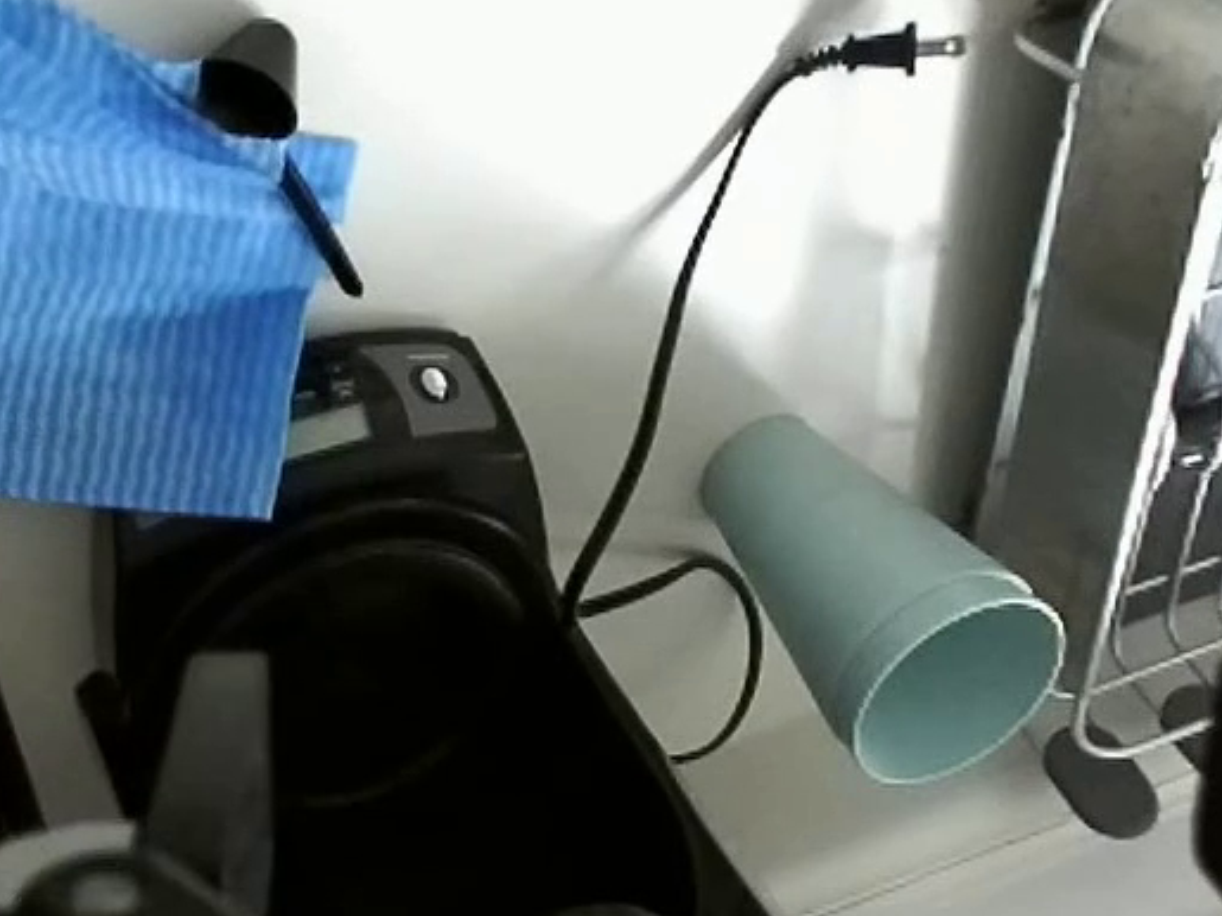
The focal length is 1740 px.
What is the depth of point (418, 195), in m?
0.594
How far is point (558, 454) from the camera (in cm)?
69.3
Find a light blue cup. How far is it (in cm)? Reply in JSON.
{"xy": [924, 641], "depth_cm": 61.0}
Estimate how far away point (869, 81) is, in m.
0.636
